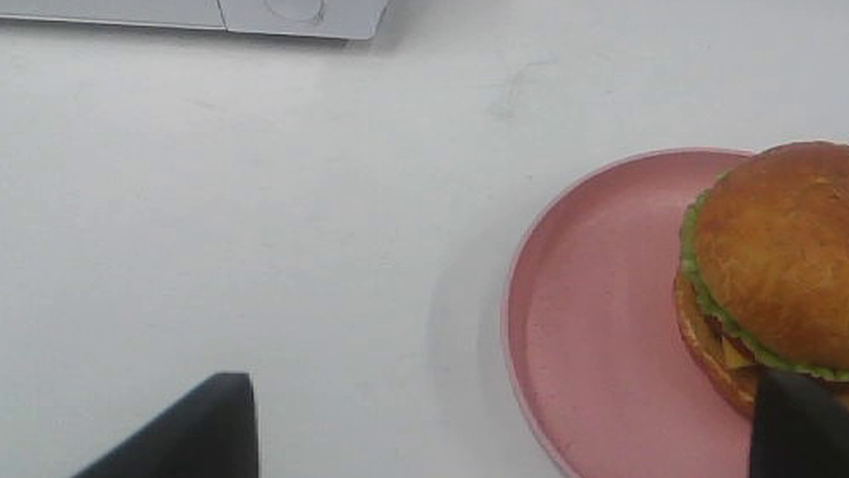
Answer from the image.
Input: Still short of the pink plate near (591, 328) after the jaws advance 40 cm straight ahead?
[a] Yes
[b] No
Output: [b]
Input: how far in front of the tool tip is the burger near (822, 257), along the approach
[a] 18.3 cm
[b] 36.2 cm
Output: [a]
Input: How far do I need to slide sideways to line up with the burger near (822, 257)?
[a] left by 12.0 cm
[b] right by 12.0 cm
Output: [b]
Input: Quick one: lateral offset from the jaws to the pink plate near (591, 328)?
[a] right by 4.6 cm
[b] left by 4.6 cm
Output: [a]
